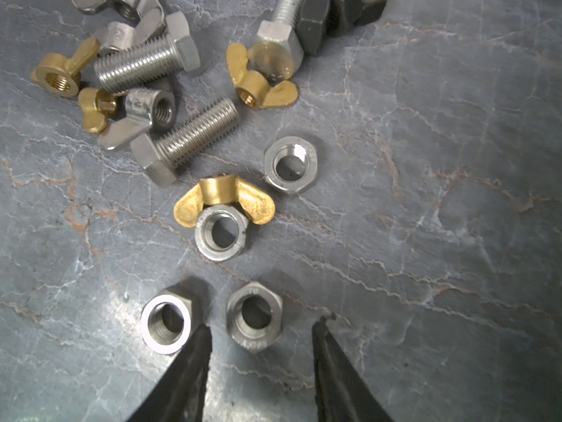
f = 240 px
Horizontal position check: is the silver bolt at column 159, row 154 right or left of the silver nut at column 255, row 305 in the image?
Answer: left
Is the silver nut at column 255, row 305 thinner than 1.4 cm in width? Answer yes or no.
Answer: No.
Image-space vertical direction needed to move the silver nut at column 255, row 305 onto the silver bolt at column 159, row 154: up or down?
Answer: up
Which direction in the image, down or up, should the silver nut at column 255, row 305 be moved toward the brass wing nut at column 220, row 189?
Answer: up
